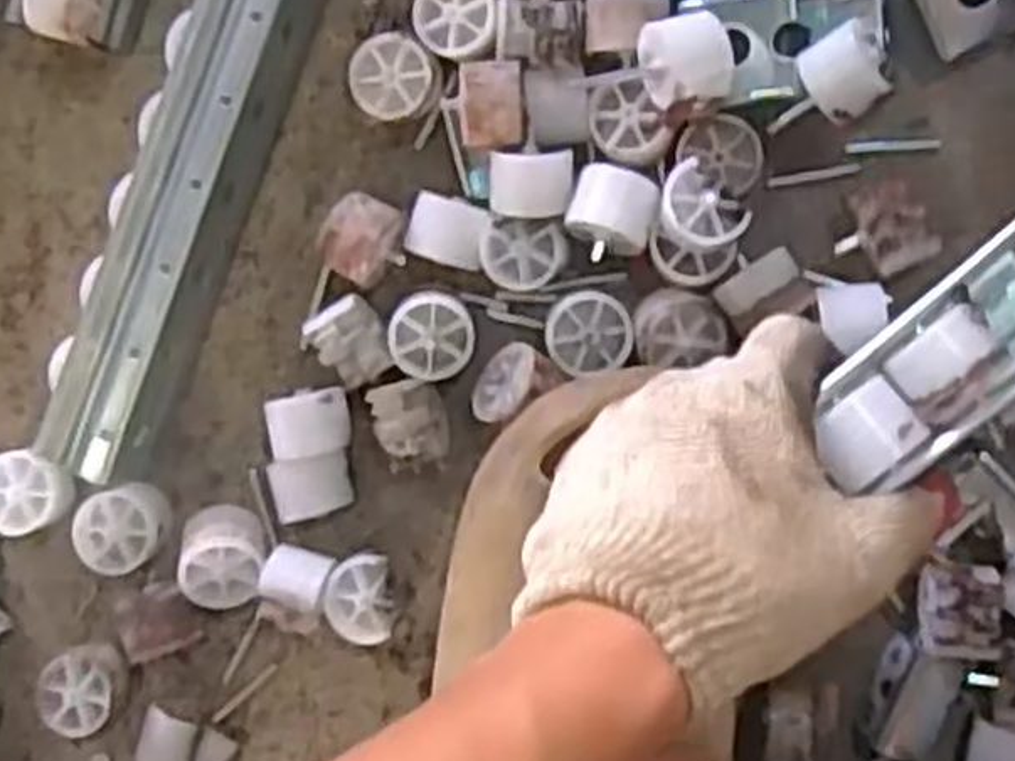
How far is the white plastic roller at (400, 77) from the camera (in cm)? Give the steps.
Edge pixels: (346, 77), (440, 77)
Real span: about 4.0 cm
Apparent span = 440 - 346 = 94 px
Focal length: about 1280 px
Distance = focal length * real span / apparent span = 1280 * 4.0 / 94 = 54.5 cm
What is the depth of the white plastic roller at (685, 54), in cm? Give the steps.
Edge pixels: (636, 57), (735, 57)
Real span: about 3.9 cm
Apparent span = 735 - 636 = 99 px
Distance = focal length * real span / apparent span = 1280 * 3.9 / 99 = 50.4 cm
